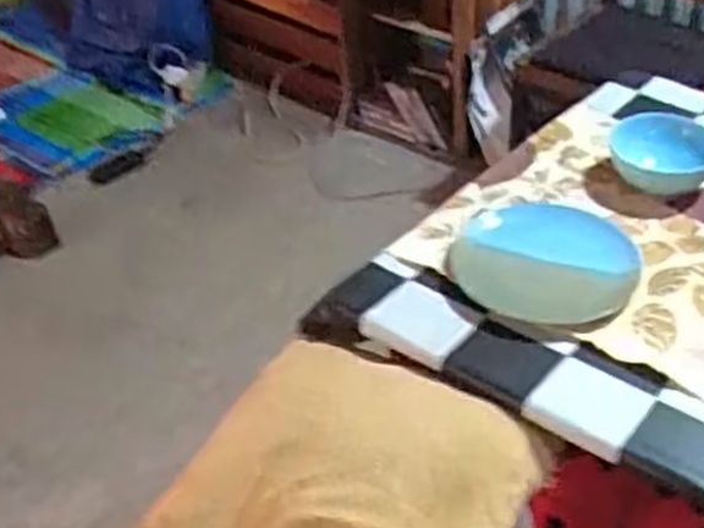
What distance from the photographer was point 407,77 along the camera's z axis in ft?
7.52

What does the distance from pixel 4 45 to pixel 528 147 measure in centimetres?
159.7

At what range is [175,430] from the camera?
6.142 ft

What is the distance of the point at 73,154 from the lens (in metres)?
2.30

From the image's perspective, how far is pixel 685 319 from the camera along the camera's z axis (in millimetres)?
1129

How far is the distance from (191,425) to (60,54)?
3.766ft

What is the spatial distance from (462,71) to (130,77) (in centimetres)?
86.7

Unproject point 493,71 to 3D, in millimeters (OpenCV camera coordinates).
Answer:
(334, -445, 2123)

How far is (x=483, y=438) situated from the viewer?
1.02m

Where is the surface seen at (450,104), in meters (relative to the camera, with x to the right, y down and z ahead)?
(0.246, -0.385, 2.232)

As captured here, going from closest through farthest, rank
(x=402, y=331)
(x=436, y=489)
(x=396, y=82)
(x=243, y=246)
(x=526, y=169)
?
(x=436, y=489), (x=402, y=331), (x=526, y=169), (x=243, y=246), (x=396, y=82)

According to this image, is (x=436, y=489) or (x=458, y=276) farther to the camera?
(x=458, y=276)

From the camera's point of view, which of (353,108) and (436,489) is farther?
(353,108)

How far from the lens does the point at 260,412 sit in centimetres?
110.4

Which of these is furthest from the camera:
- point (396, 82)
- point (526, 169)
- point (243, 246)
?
point (396, 82)

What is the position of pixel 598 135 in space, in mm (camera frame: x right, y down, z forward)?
(410, -216, 1478)

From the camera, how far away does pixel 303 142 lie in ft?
7.90

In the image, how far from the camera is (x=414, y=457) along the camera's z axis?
3.285 feet

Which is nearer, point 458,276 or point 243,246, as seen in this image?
point 458,276

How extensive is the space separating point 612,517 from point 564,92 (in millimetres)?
1025

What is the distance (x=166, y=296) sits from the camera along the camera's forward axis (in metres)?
1.96

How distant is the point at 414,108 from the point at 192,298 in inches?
30.18

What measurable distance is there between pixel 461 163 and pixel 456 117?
0.388 ft
